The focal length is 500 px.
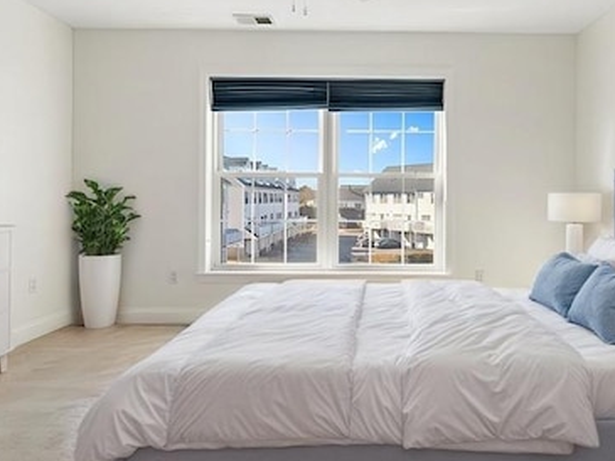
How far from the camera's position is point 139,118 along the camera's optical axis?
4478 mm

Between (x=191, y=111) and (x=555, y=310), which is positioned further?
(x=191, y=111)

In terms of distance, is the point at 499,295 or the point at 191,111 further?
the point at 191,111

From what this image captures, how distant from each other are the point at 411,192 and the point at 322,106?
3.62 ft

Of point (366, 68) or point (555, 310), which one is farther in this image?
point (366, 68)

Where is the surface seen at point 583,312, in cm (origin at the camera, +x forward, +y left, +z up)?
(213, -126, -37)

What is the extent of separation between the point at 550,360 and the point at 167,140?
3.66 m

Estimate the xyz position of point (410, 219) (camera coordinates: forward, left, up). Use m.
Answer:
(4.44, -0.95, 0.11)

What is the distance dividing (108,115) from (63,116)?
1.11ft

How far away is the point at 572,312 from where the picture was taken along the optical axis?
7.33 ft

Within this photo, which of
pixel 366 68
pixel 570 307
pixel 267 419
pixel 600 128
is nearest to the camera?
pixel 267 419

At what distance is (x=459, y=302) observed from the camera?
255 centimetres

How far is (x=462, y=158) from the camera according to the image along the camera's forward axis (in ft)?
13.5

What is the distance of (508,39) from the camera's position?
3.98m

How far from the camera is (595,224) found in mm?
3610

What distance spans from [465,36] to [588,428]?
11.1 ft

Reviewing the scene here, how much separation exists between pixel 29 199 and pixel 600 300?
3988 millimetres

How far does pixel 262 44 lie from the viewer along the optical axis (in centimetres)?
429

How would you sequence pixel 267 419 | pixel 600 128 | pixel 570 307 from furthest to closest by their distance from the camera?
pixel 600 128
pixel 570 307
pixel 267 419

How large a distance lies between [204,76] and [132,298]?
2.00m

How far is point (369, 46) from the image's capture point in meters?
4.15

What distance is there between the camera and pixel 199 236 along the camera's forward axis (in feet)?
14.6

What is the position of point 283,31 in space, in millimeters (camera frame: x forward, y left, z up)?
(4215, 182, 1709)
